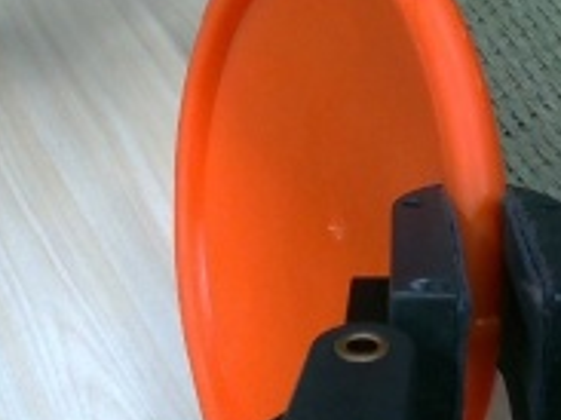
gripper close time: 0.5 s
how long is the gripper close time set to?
Gripper close time is 0.5 s.
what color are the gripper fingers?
The gripper fingers are black.
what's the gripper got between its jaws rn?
rim of the orange dish
Which is closer to where the photo was taken from, pixel (1, 44) or pixel (412, 173)?
pixel (412, 173)
how far pixel (19, 210) from the plate at pixel (311, 176)
Give it in metres.
0.268m
Depth reading at the plate at pixel (311, 176) (metres)?
0.210m
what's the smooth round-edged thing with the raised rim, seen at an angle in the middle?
It looks like a plate or shallow dish.
